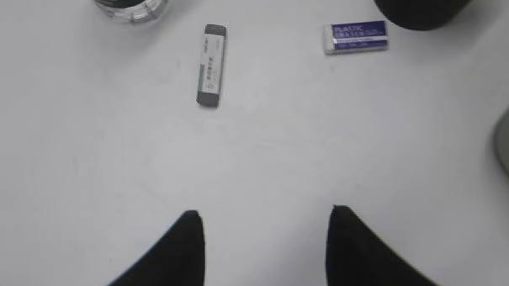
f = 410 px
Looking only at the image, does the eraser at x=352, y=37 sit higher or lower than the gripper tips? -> higher
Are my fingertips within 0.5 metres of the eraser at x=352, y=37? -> yes
